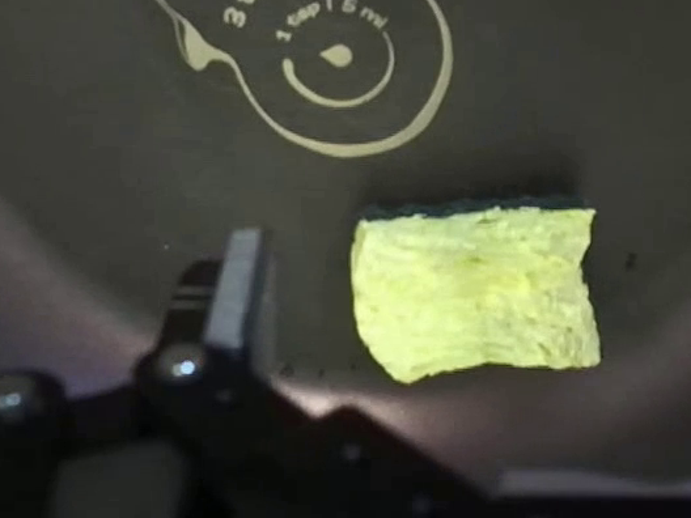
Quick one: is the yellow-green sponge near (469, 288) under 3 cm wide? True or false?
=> False
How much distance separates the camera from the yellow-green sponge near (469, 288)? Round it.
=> 25 cm
